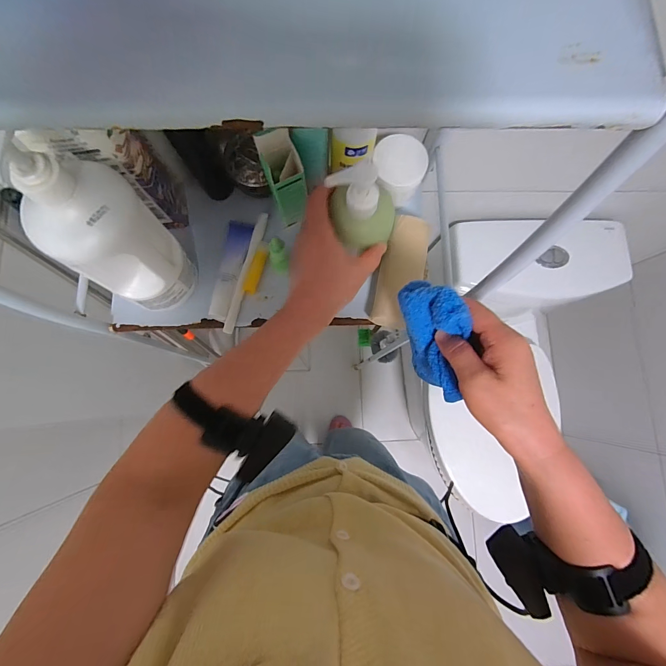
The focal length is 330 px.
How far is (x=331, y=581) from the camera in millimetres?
228

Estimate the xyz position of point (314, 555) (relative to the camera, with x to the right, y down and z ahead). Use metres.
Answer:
(-0.014, 0.169, 0.255)

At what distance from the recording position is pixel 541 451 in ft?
0.80

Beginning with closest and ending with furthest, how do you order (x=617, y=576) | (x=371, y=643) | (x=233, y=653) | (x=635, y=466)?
(x=233, y=653) → (x=371, y=643) → (x=617, y=576) → (x=635, y=466)

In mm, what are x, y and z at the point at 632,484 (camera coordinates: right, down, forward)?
(931, 472, 1040)

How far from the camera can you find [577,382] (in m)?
1.18

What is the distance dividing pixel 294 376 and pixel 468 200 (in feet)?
2.88

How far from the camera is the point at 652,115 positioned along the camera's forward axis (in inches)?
5.97

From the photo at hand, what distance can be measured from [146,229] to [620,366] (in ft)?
4.32

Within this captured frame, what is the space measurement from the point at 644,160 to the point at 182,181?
0.50 m

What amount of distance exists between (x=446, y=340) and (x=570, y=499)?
5.72 inches

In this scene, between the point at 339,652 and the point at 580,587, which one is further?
the point at 580,587

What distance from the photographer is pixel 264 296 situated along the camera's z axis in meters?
0.46

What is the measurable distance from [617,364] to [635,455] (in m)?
0.28

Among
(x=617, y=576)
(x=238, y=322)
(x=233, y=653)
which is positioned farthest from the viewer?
(x=238, y=322)

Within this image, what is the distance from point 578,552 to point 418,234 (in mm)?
349

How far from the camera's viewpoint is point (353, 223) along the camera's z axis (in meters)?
0.34

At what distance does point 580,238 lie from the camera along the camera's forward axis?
0.75m

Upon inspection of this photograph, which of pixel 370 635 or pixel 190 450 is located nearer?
pixel 370 635

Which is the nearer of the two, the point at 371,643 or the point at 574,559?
the point at 371,643

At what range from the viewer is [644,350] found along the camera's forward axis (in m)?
0.98

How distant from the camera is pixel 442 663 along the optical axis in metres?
0.19

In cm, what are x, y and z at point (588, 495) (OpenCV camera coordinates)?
(18.8, 12.0, 24.6)
